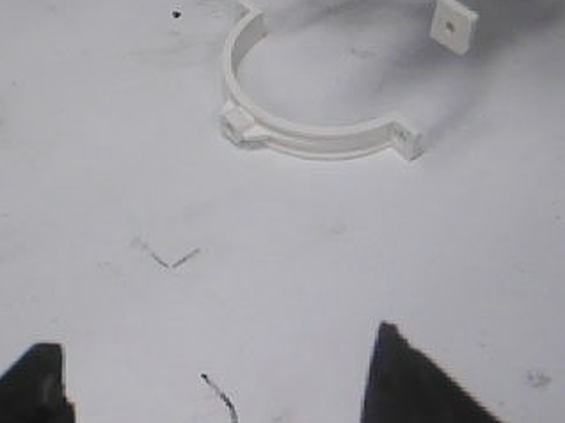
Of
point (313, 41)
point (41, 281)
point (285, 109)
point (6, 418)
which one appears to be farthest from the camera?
point (313, 41)

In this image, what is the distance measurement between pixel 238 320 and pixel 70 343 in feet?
0.261

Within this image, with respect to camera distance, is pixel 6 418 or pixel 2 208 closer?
pixel 6 418

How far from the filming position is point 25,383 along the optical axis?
4.05 inches

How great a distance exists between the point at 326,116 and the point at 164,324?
0.159 m

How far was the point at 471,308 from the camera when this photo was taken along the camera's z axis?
1.370 ft

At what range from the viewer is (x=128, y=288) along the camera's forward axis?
42.1 centimetres

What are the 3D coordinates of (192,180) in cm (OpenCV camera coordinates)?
(-4.8, -1.7, 46.4)

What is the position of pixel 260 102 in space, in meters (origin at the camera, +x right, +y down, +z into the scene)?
(-0.013, -0.063, 0.501)

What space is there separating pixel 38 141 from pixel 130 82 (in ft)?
0.220

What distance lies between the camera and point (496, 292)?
0.423 metres

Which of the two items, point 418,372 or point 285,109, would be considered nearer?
point 418,372

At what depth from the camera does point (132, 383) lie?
390 mm

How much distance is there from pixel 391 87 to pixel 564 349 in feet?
0.595

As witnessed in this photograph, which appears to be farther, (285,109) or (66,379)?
(285,109)

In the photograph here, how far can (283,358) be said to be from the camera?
0.399 m

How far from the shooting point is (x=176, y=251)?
435 mm

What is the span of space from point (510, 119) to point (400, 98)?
0.061 m

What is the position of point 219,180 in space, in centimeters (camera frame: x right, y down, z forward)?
(-3.4, -1.7, 46.4)

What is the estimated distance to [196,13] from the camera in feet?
1.805

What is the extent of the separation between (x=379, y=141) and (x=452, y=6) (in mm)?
93

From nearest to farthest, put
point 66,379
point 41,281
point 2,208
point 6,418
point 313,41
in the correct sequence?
point 6,418 < point 66,379 < point 41,281 < point 2,208 < point 313,41

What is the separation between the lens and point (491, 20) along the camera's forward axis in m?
0.547
